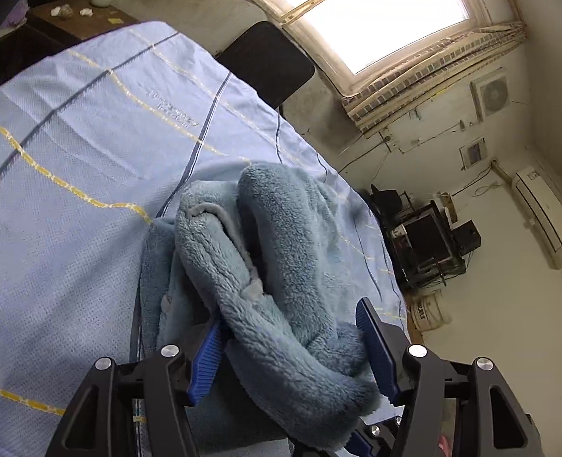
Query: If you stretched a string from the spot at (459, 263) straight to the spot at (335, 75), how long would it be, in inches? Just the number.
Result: 54.8
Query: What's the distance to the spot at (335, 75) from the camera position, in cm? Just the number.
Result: 112.0
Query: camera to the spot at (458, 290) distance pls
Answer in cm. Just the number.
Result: 141.9
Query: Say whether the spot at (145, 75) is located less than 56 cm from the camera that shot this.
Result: Yes.
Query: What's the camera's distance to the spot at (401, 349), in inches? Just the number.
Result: 2.9
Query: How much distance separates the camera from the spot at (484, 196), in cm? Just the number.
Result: 151.8
